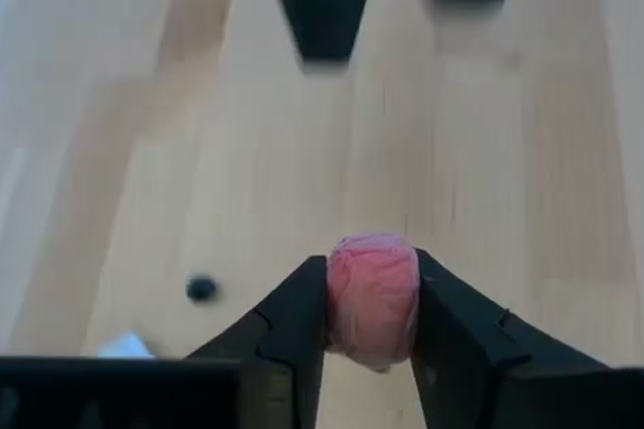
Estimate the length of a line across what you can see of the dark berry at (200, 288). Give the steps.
Physical size: about 1.8 cm
Opposite edges: (187, 282), (218, 297)
Size in the image = sqrt((218 - 187)^2 + (297 - 282)^2) = 34 px
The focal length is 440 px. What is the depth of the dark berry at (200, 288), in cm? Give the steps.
Distance from the camera = focal length * physical size / size in the image = 440 * 1.8 / 34 = 23.3 cm
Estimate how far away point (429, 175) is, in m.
0.227
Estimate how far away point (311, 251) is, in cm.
22.5
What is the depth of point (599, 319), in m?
0.192
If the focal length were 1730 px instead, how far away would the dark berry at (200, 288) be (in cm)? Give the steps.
Distance from the camera = focal length * physical size / size in the image = 1730 * 1.8 / 34 = 91.6 cm
